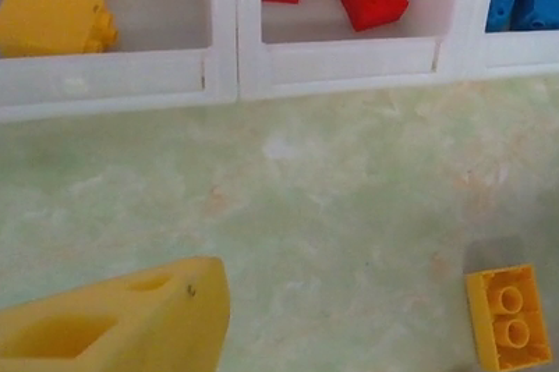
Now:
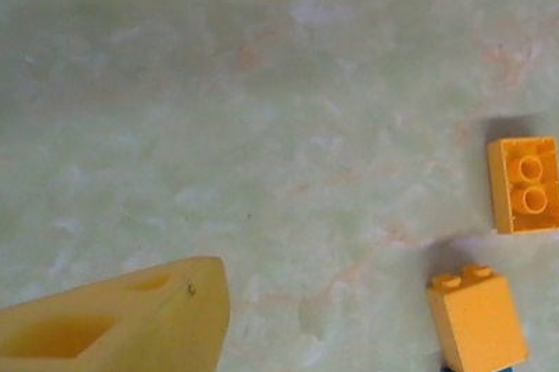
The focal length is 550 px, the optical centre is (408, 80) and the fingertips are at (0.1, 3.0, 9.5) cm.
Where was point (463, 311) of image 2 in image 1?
out of view
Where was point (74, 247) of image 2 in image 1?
out of view
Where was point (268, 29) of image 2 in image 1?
[239, 170]
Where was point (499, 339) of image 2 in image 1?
out of view
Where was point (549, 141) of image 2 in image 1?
[527, 269]
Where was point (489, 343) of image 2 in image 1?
out of view
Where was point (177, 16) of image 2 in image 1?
[143, 161]
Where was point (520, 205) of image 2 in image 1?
[503, 339]
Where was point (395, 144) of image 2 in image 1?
[373, 282]
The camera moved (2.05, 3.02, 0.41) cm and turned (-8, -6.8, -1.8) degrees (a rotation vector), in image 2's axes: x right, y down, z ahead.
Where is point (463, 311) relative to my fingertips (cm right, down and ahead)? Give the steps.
Same point in image 1: out of view, so can't triangulate
Estimated depth ≈ 24.6 cm
Right of the camera = (x − centre x) × depth / focal length = (463 − 408) × 24.6 / 550 = 2.5 cm
Down from the camera = (y − centre y) × depth / focal length = (311 − 80) × 24.6 / 550 = 10.3 cm
Offset = (right, down, depth) − fingertips = (2.5, 10.3, 24.6) − (0.1, 3.0, 9.5) = (2.4, 7.3, 15.1) cm
Between the fingers? no
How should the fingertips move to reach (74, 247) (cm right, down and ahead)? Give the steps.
Same point in image 1: out of view, so can't triangulate
Estimated depth ≈ 24.5 cm
Right of the camera ≈ -15.1 cm
Down from the camera ≈ 7.5 cm
Offset = (right, down, depth) − fingertips = (-15.1, 7.5, 24.5) − (0.1, 3.0, 9.5) = (-15.2, 4.5, 15.0) cm
Between the fingers? no
